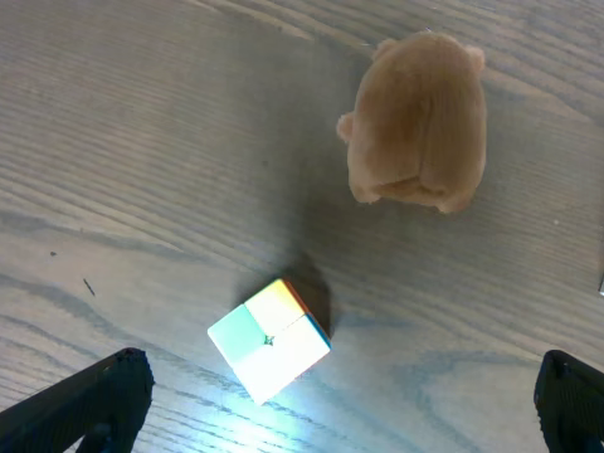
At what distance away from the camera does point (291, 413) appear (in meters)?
0.267

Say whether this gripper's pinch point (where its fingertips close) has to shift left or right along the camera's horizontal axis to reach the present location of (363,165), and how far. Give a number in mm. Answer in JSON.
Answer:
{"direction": "right", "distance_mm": 28}

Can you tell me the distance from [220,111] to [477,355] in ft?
0.820

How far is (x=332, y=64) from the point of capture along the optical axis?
0.308 meters

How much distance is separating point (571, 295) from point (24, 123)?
0.410 metres

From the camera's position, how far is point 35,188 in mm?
304

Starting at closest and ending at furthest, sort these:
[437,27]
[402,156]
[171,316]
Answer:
[402,156] → [171,316] → [437,27]

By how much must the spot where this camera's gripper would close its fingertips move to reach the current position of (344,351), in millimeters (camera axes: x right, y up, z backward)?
(21, -50, -176)

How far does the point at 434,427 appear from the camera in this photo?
259 mm

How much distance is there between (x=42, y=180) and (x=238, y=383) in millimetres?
199

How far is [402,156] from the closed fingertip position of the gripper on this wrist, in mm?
154

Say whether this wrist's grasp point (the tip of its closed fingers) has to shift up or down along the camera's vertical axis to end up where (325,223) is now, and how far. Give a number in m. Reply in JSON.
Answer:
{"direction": "up", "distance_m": 0.036}

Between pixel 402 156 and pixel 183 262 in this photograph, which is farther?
pixel 183 262

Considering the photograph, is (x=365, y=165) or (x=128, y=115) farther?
(x=128, y=115)

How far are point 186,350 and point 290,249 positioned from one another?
0.312ft

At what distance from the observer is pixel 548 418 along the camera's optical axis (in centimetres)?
8.4

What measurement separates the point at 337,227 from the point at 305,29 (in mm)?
156

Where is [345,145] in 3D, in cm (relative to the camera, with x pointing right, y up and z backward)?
(3.2, 5.9, -29.6)

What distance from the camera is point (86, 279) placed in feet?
0.954

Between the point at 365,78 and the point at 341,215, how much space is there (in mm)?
93

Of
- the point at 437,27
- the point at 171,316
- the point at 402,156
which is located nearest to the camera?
the point at 402,156

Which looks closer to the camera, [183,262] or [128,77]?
[183,262]

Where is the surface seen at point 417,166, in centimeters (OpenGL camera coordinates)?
(6.4, 3.3, -22.3)

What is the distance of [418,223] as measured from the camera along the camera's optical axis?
28.3 cm

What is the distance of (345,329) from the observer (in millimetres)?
274

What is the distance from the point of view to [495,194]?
28.3 centimetres

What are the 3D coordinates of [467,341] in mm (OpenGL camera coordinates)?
(112, -78, -267)
